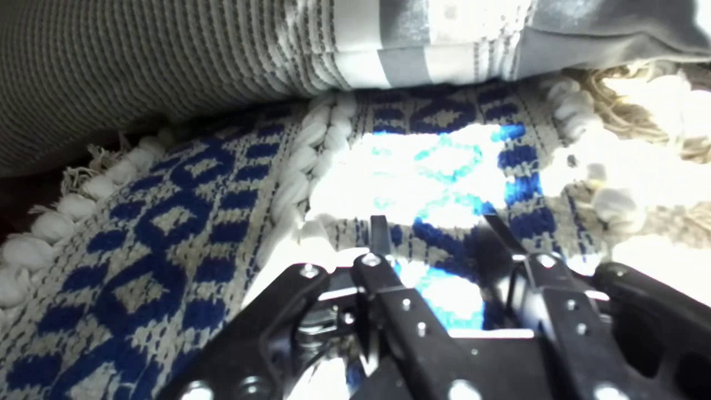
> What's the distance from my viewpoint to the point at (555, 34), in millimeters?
180 millimeters.
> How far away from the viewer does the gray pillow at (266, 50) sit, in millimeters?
208 millimeters.
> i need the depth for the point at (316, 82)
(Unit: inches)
9.1 inches.
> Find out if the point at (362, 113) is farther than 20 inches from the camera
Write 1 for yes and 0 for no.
0
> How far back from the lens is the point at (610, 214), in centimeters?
15.5 centimeters.
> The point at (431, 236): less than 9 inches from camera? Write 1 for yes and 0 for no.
1
